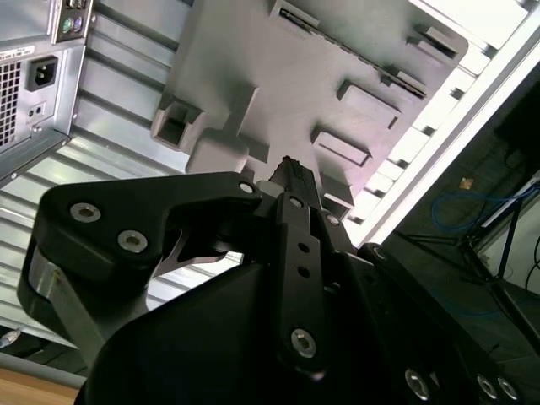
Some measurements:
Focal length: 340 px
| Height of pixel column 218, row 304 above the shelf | 258 mm. |
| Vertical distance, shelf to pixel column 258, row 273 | 242 mm. |
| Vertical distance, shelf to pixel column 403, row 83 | 25 mm. |
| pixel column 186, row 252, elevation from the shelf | 226 mm. |
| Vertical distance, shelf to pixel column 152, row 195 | 231 mm. |
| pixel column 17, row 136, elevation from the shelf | 62 mm. |
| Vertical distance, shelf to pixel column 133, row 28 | 0 mm. |
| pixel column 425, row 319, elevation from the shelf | 240 mm. |
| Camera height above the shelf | 308 mm. |
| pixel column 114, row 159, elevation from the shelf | 0 mm. |
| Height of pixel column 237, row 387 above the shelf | 275 mm. |
